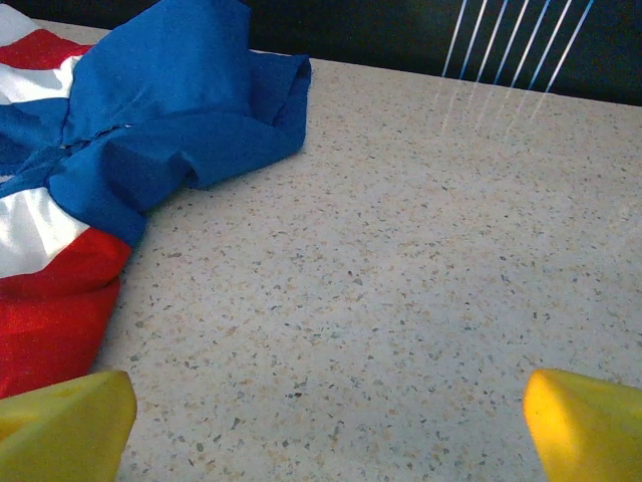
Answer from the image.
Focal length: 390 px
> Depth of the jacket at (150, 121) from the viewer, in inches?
Somewhere near 8.7 in.
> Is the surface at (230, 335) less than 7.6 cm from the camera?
no
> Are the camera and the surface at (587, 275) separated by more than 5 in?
yes
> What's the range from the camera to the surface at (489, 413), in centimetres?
17.0 cm, roughly.
